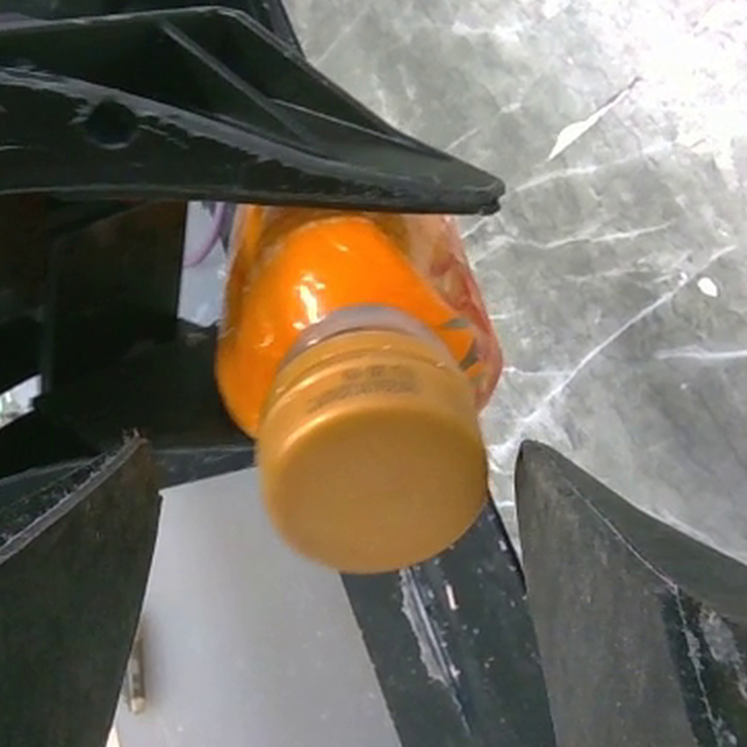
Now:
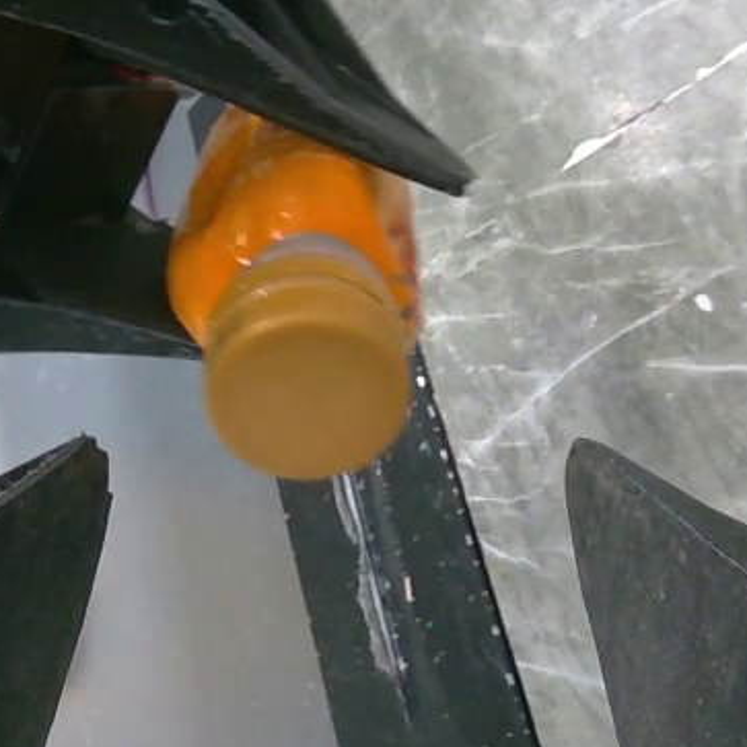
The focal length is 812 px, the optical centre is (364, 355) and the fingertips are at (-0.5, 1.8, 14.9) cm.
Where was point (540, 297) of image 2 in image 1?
[542, 294]
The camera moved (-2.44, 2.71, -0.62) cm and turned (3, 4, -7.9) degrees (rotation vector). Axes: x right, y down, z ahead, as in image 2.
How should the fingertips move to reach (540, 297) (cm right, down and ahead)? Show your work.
Same point in image 1: (542, 294)
Lens distortion: small
Corrected for the turn = (542, 294) rotated by (-3, -4, 7.9) degrees = (487, 358)
Disparity in y = 358 - 297 = 61 px
Pixels from centre = 358 - 355 = 3 px
Depth = (focal length · move down - pixels from centre · move ahead) / disparity = (812 · 2.71 - 3 · (-0.62)) / 61 = (2200.52 - (-1.86)) / 61 = 2202.38 / 61 = 36.1 cm
Right of the camera = (x - centre x) · depth / focal length = (540 - 364) · 36.1 / 812 = 7.8 cm
Down from the camera = (y - centre y) · depth / focal length = (297 - 355) · 36.1 / 812 = -2.6 cm
Offset = (right, down, depth) - fingertips = (7.8, -2.6, 36.1) - (-0.5, 1.8, 14.9) = (8.3, -4.4, 21.2) cm
Between the fingers? no
